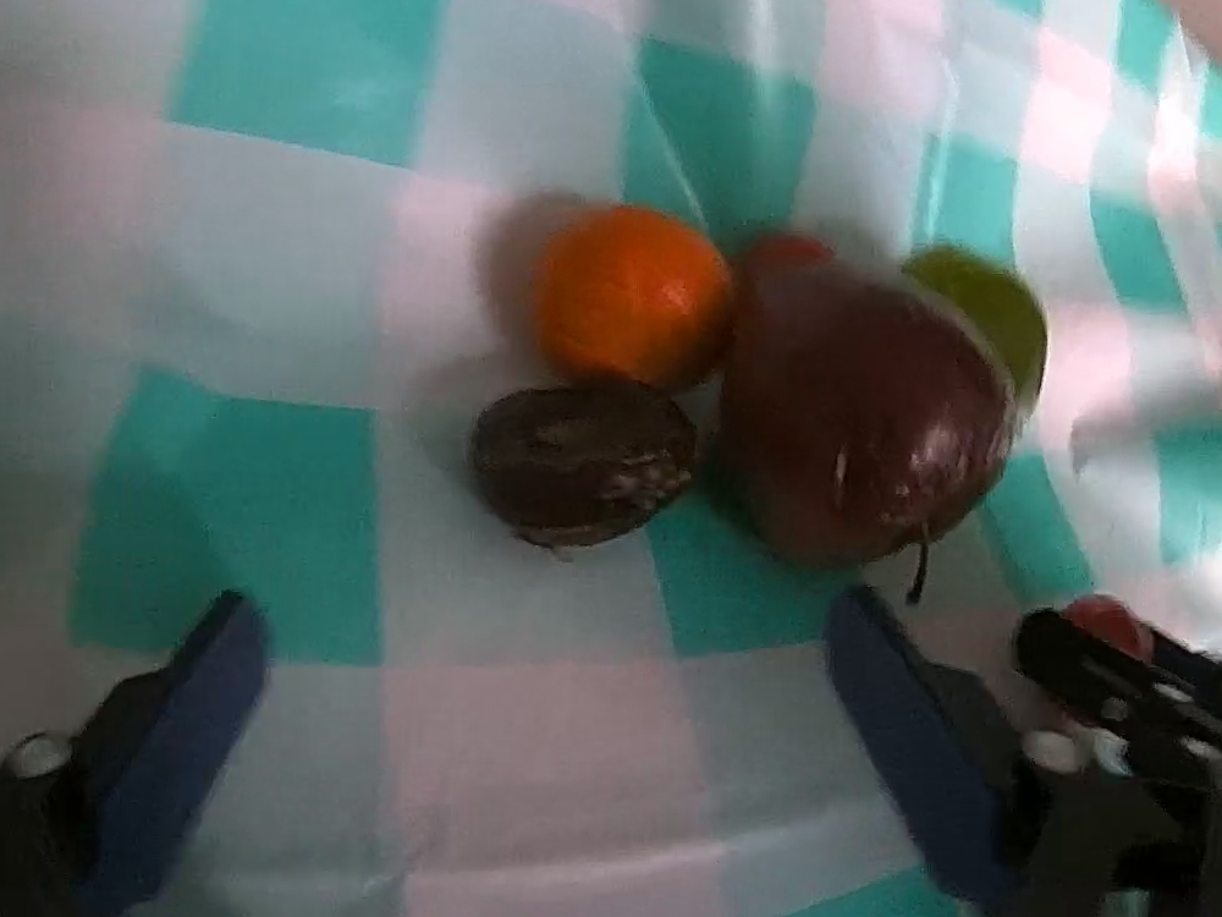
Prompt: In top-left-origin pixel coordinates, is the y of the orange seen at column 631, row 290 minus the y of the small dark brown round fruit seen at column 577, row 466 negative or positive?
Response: Negative.

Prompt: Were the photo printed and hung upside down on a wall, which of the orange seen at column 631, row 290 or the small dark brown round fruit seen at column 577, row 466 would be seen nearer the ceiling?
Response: The small dark brown round fruit.

